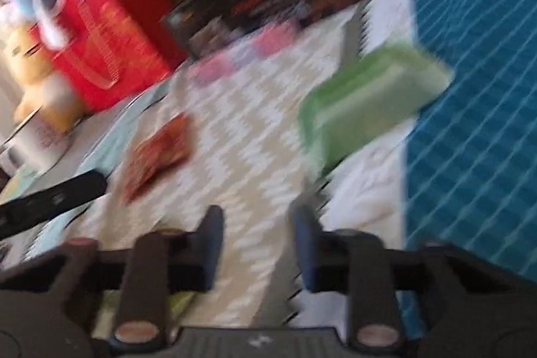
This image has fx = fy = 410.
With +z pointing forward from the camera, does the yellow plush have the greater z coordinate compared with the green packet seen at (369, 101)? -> yes
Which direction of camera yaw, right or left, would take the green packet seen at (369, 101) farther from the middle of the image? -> left
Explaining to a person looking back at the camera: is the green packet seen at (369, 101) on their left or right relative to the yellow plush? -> left
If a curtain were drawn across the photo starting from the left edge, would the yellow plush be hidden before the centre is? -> yes
